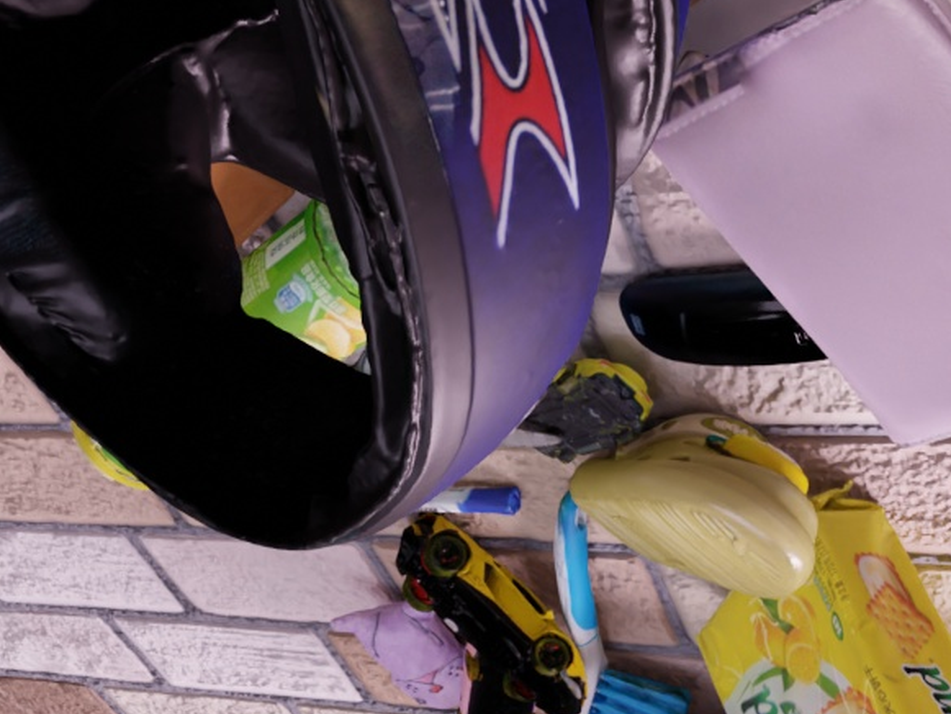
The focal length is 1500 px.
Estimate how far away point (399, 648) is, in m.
0.99
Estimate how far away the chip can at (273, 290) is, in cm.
75.4
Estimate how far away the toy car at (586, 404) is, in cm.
77.7
